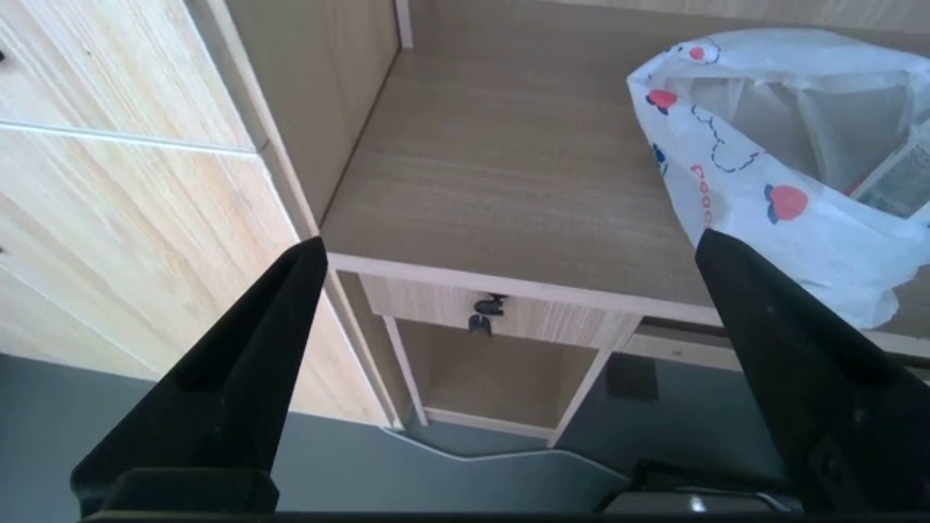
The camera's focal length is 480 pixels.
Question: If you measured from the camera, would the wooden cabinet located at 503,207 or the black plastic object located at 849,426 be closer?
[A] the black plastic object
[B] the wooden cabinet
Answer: A

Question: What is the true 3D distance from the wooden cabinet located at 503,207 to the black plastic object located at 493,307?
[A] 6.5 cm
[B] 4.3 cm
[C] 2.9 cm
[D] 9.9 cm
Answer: D

